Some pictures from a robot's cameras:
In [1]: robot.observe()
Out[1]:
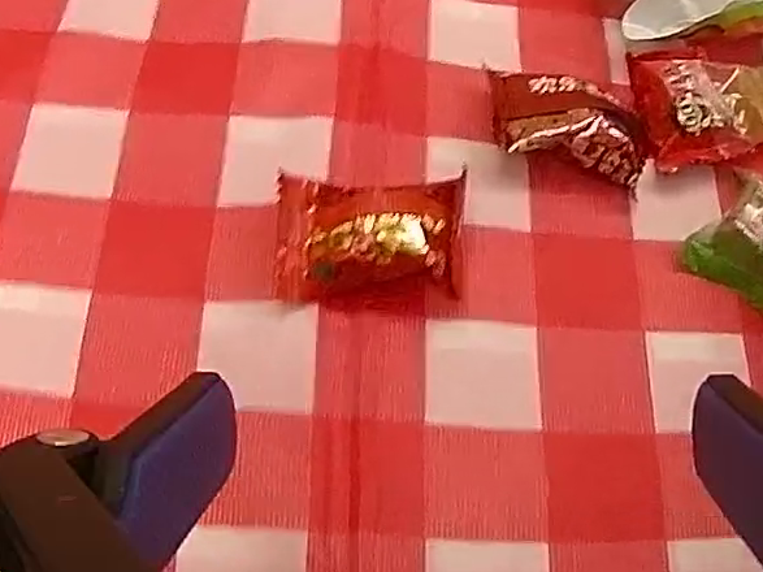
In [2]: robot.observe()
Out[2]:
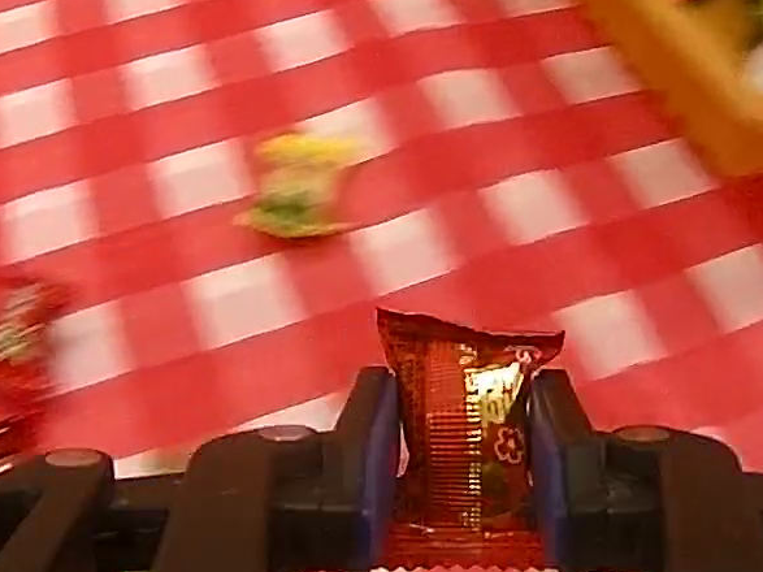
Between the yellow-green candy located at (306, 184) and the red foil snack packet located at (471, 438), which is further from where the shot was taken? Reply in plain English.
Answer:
It's the yellow-green candy.
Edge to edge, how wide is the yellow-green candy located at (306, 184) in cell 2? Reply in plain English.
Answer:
About 2.9 centimeters across.
